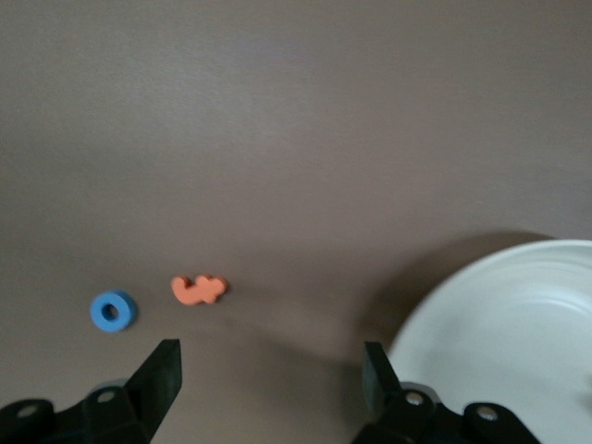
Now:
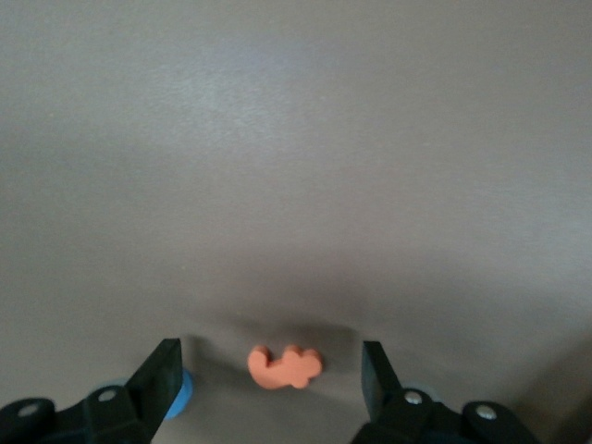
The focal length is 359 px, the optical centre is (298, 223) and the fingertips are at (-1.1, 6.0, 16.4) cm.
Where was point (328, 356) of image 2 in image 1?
[231, 281]
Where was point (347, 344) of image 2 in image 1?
[245, 272]
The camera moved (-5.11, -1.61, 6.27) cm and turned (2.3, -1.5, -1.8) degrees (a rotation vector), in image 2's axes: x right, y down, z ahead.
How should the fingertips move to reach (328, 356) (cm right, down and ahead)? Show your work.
In image 1: (231, 281)
Lens distortion: small
With the camera's turn undone = (231, 281) rotated by (-2.3, 1.5, 1.8) degrees = (238, 294)
Parallax in x = 238 - 328 = -90 px
Pixels from centre = 238 - 298 = -60 px
Depth = (focal length × move right - pixels from centre × move ahead) / parallax = (359 × (-5.11) - (-60) × 6.27) / (-90) = (-1834.49 - (-376.2)) / (-90) = -1458.29 / (-90) = 16.2 cm
Right of the camera = (x - centre x) × depth / focal length = (328 - 298) × 16.2 / 359 = 1.4 cm
Down from the camera = (y - centre y) × depth / focal length = (356 - 223) × 16.2 / 359 = 6.0 cm
From the fingertips = (right, down, depth) - fingertips = (1.4, 6.0, 16.2) - (-1.1, 6.0, 16.4) = (2.5, 0.0, -0.2) cm
Between the fingers? maybe
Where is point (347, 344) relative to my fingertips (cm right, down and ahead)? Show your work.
In image 1: (245, 272)
Lens distortion: small
With the camera's turn undone = (245, 272) rotated by (-2.3, 1.5, 1.8) degrees = (253, 285)
Parallax in x = 253 - 347 = -94 px
Pixels from centre = 253 - 298 = -45 px
Depth = (focal length × move right - pixels from centre × move ahead) / parallax = (359 × (-5.11) - (-45) × 6.27) / (-94) = (-1834.49 - (-282.15)) / (-94) = -1552.34 / (-94) = 16.5 cm
Right of the camera = (x - centre x) × depth / focal length = (347 - 298) × 16.5 / 359 = 2.3 cm
Down from the camera = (y - centre y) × depth / focal length = (344 - 223) × 16.5 / 359 = 5.6 cm
From the fingertips = (right, down, depth) - fingertips = (2.3, 5.6, 16.5) - (-1.1, 6.0, 16.4) = (3.4, -0.4, 0.1) cm
Between the fingers? maybe
